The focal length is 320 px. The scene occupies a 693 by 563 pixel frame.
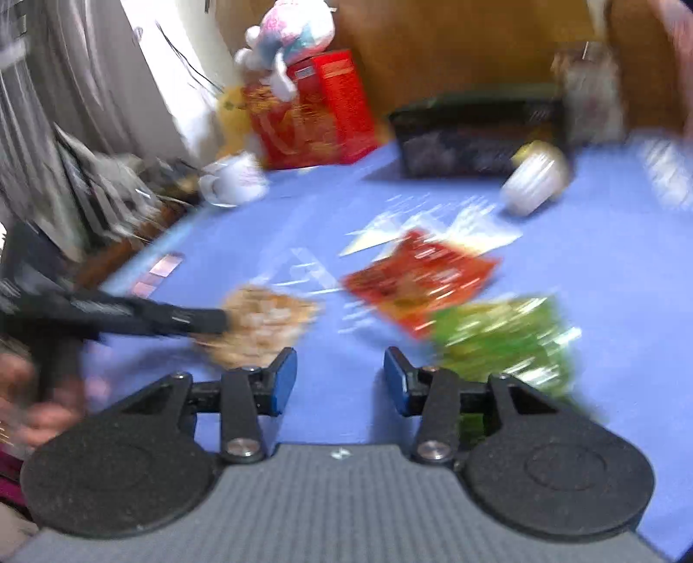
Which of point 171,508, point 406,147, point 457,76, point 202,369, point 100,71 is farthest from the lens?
point 100,71

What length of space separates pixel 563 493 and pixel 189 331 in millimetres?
210

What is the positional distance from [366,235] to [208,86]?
0.773 metres

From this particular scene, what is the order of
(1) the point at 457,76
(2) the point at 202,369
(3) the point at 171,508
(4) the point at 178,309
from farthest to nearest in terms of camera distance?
(1) the point at 457,76, (2) the point at 202,369, (4) the point at 178,309, (3) the point at 171,508

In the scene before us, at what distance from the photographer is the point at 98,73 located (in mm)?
691

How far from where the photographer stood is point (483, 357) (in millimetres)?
129

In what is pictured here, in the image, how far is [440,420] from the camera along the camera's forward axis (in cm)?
6.6

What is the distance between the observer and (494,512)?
36 mm

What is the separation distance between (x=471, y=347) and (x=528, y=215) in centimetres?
14.5

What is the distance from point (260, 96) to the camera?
0.522 meters

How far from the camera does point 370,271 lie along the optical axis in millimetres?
229

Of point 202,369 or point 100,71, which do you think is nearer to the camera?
point 202,369

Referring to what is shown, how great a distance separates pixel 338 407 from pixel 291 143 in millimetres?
513

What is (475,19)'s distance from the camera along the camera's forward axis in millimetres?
329

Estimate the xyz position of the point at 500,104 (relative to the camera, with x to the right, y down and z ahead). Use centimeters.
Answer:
(14.9, -15.7, 23.6)

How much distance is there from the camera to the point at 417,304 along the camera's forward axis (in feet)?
0.595

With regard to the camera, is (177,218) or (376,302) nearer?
(376,302)

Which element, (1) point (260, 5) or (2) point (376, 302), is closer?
(2) point (376, 302)

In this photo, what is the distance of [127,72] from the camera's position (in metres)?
0.657

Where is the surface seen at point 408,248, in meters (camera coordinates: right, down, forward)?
(0.050, -0.019, 0.222)

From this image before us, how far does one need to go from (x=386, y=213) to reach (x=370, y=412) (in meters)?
0.206

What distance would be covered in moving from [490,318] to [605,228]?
13.1cm

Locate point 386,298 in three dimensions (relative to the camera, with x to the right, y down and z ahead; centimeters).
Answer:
(3.1, 1.5, 19.8)
